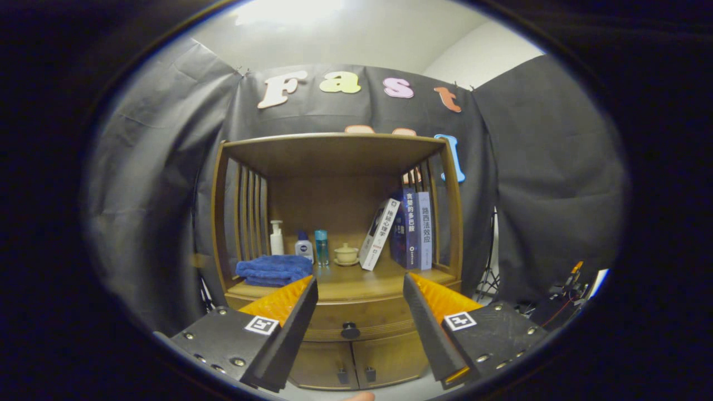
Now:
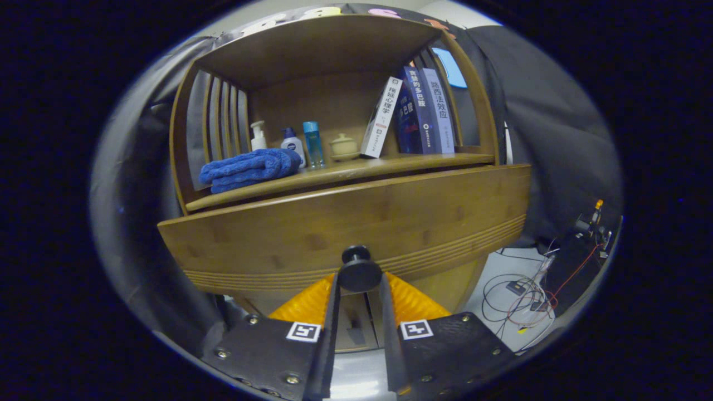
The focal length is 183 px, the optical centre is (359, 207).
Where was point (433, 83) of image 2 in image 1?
[424, 209]
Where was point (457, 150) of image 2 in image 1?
[434, 266]
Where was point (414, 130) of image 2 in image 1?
[402, 249]
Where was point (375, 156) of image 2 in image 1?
[370, 269]
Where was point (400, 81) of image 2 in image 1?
[397, 203]
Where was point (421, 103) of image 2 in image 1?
[411, 228]
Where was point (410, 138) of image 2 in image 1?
[400, 253]
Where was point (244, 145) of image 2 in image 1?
[263, 234]
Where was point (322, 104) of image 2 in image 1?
[331, 208]
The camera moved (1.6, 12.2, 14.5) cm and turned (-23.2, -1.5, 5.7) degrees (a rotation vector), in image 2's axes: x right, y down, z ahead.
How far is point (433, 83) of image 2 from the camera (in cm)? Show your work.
Same point in image 1: (424, 209)
Lens distortion: too large to triangulate
Depth: about 29.5 cm
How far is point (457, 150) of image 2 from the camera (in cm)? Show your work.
Same point in image 1: (434, 266)
Lens distortion: too large to triangulate
Depth: about 35.0 cm
